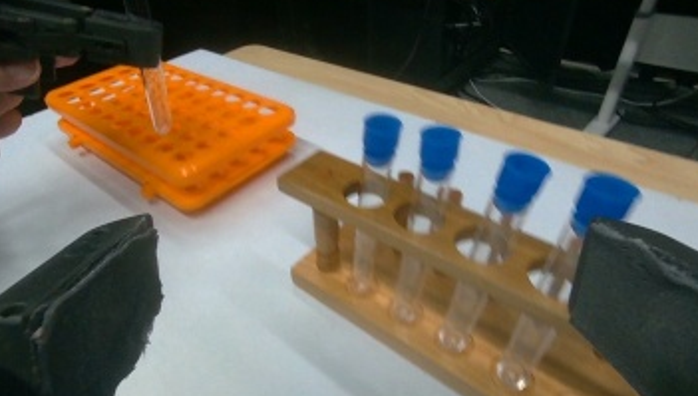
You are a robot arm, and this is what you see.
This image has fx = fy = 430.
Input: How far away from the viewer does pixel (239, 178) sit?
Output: I'd say 34.7cm.
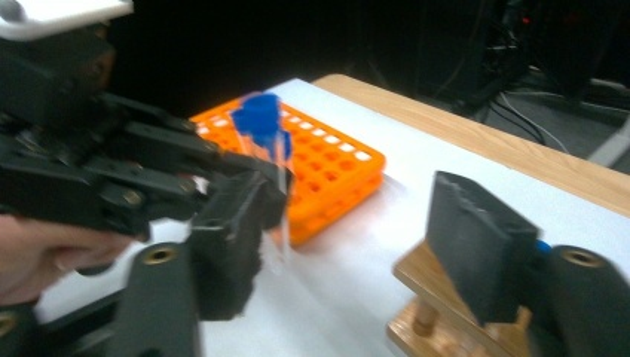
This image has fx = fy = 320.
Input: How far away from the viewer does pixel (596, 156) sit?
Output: I'd say 123.7cm.
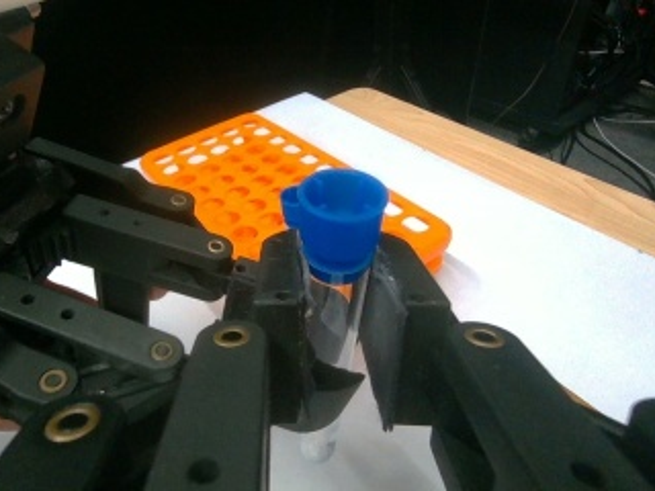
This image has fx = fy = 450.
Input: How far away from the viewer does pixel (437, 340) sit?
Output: I'd say 7.5cm.
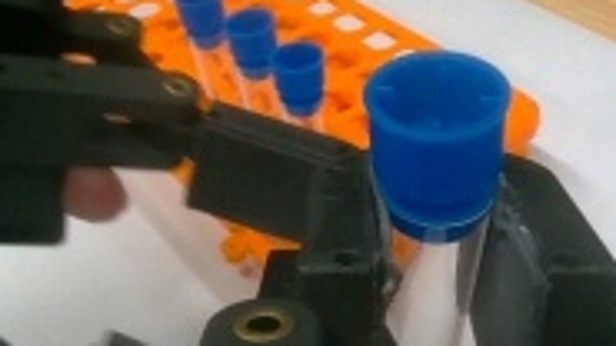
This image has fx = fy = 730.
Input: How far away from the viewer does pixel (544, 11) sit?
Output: I'd say 43.0cm.
